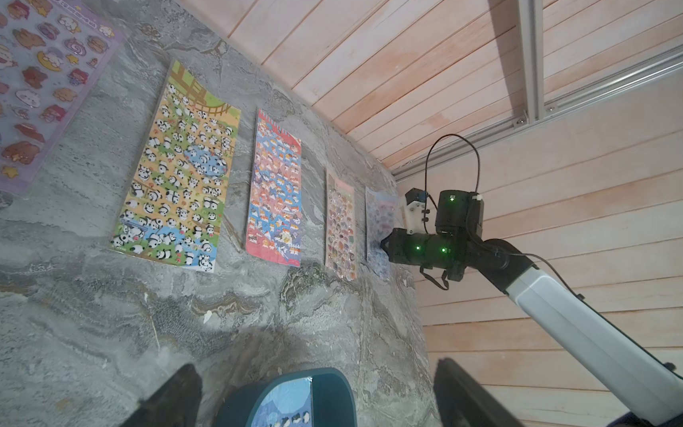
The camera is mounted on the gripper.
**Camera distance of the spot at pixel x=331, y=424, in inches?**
12.3 inches

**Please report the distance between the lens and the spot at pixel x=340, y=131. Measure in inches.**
24.8 inches

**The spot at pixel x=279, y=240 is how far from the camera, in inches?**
14.6 inches

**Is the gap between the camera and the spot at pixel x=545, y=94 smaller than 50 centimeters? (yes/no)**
No

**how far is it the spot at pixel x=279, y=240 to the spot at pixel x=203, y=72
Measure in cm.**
23.1 centimeters

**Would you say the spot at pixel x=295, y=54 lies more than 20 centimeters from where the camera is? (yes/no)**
Yes

